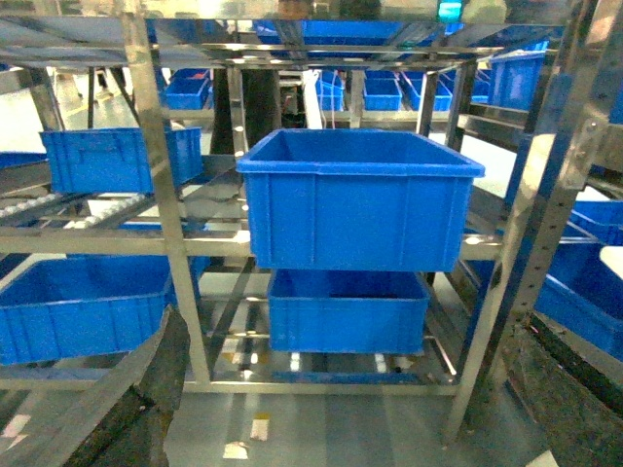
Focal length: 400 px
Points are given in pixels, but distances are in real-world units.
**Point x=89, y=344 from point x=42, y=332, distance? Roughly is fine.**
109 millimetres.

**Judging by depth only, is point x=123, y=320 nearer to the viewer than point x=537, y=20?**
No.

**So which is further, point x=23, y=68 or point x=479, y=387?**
Point x=23, y=68.

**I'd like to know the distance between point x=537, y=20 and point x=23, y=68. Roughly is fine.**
1447 millimetres.

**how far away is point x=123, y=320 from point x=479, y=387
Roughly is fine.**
959 millimetres.

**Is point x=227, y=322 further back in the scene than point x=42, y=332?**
Yes.

